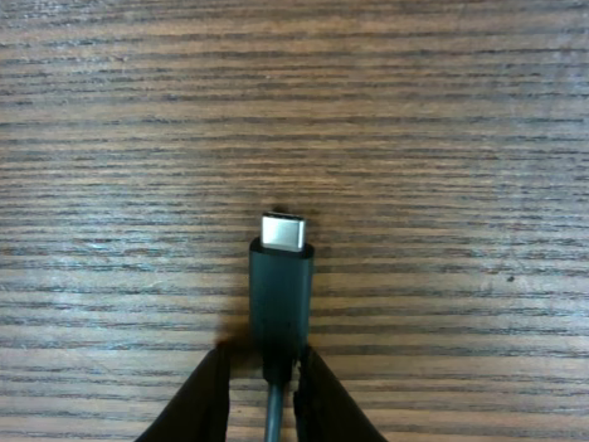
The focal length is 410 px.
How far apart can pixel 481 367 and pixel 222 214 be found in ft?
0.223

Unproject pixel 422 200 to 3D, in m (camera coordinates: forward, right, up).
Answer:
(0.077, 0.023, 0.004)

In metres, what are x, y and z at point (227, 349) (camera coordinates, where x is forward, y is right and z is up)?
(0.089, -0.015, -0.028)

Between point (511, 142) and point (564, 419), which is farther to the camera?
point (564, 419)

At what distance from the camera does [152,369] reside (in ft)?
0.322

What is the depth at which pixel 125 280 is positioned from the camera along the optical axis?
86 mm

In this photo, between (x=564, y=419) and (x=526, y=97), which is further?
(x=564, y=419)

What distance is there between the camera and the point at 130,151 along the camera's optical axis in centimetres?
7.3

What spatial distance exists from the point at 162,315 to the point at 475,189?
6.9 cm

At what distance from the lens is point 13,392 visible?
4.06 inches

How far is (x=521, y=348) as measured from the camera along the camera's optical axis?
3.65 inches

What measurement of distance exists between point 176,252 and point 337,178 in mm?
36

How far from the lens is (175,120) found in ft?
0.233

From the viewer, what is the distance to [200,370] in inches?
3.08

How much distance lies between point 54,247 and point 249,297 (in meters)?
0.043

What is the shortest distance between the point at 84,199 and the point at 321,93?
5.0 centimetres

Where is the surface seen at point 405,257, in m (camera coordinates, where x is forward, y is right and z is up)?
(0.083, 0.022, -0.007)

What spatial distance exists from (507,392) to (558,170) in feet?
0.179

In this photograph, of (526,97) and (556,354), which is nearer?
(526,97)

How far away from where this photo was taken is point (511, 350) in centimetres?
9.3

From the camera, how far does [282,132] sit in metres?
0.072
